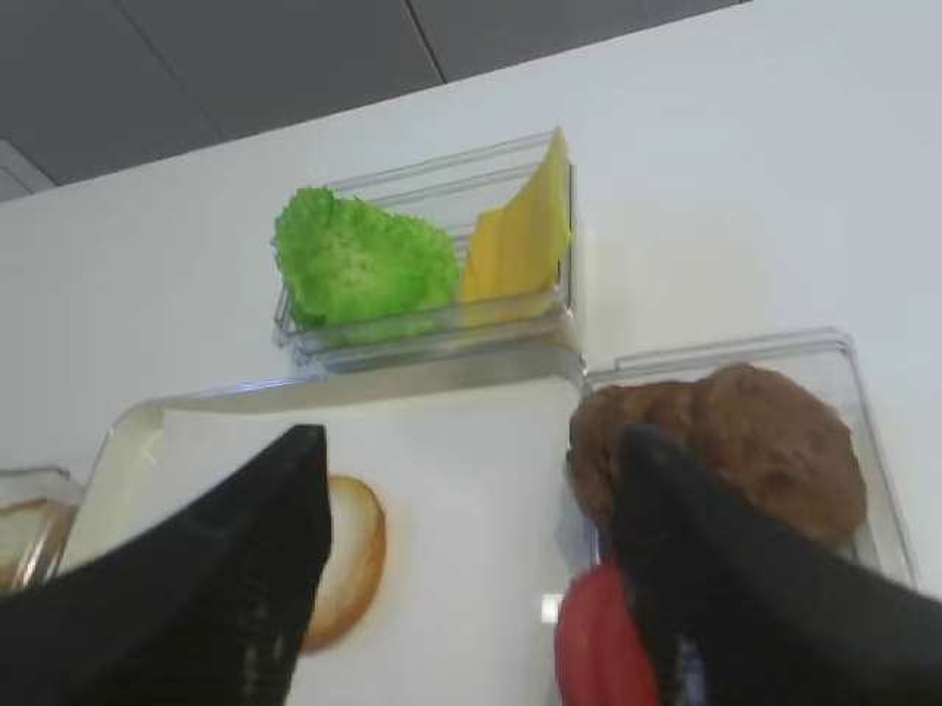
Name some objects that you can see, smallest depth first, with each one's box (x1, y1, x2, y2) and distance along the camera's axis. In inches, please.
1. red tomato slice: [555, 562, 658, 706]; 11.4 in
2. brown meat patty: [690, 365, 865, 547]; 13.0 in
3. brown meat patty: [568, 381, 689, 535]; 13.7 in
4. clear plastic tray: [586, 329, 916, 587]; 13.8 in
5. bread slice: [302, 475, 386, 652]; 15.8 in
6. white cutting board: [121, 379, 589, 706]; 16.1 in
7. green lettuce: [274, 188, 459, 328]; 19.6 in
8. bread slice: [0, 499, 49, 590]; 19.9 in
9. clear plastic tray: [0, 466, 84, 596]; 20.5 in
10. clear plastic tray: [275, 132, 573, 372]; 22.7 in

